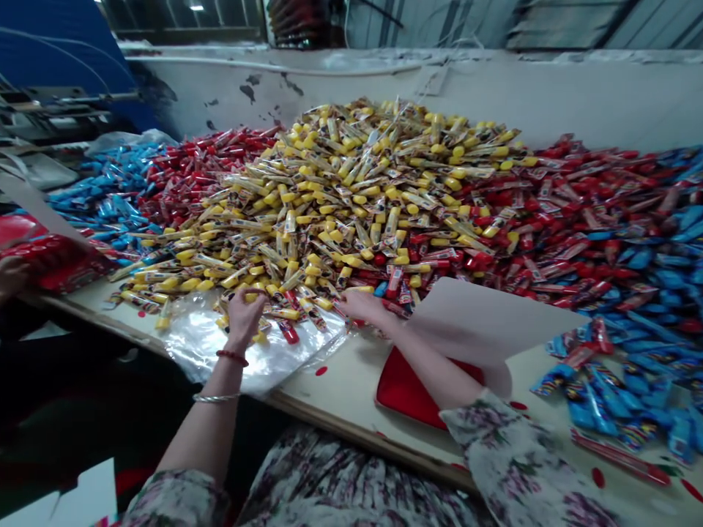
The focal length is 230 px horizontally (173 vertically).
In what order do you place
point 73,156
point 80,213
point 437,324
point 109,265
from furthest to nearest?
point 73,156
point 80,213
point 109,265
point 437,324

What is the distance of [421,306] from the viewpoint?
386mm

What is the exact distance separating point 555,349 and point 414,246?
0.443 m

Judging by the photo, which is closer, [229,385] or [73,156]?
[229,385]

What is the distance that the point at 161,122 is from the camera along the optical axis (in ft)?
3.877

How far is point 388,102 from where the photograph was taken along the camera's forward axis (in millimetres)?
838

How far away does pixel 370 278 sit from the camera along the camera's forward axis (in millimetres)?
634

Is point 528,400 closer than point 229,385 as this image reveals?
No

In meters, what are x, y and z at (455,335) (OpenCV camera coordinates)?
(0.171, 0.161, 0.403)

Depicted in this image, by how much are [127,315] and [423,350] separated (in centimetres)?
68.7

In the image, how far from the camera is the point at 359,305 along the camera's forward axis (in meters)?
0.421

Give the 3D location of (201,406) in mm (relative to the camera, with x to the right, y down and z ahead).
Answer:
(-197, 248, 283)

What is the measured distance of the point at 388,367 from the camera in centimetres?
42.9

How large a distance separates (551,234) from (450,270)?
1.117 ft

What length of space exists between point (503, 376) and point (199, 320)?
0.641 metres

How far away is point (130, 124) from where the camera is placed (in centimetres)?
110.7

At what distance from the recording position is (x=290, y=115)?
1030 mm

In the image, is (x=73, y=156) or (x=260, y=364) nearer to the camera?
(x=260, y=364)

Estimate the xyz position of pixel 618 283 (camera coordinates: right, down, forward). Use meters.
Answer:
(0.706, 0.069, 0.682)

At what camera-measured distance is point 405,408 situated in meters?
0.394

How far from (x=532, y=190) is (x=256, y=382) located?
3.254 feet

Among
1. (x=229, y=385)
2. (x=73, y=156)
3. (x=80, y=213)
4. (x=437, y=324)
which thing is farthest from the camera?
(x=73, y=156)

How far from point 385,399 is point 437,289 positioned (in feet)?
0.911
